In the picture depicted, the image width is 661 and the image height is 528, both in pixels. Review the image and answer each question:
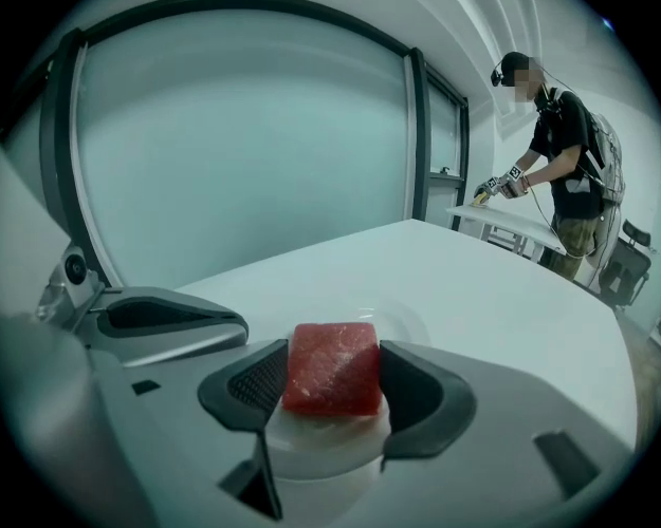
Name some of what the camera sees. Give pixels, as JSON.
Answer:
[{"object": "clear plate", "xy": [408, 318]}]

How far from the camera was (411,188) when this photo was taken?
95.1 cm

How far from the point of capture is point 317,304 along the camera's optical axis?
0.645 ft

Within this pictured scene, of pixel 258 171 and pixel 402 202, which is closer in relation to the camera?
pixel 258 171

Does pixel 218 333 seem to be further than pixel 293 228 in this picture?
No

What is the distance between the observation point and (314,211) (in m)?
0.710

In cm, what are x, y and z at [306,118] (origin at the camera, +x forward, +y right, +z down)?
(50.7, -9.7, -58.2)

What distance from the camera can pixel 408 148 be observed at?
819 mm

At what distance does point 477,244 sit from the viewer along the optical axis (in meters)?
0.311

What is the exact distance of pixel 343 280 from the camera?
23.5 cm

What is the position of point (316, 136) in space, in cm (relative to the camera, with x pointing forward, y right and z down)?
(56.3, -5.7, -53.0)

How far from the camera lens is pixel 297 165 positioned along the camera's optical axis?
58.1cm

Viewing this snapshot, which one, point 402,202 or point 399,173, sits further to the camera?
point 402,202

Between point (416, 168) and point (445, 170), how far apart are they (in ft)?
1.849

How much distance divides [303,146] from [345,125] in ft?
0.792

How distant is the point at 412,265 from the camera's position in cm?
25.7

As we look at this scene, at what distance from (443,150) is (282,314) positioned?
5.535 ft
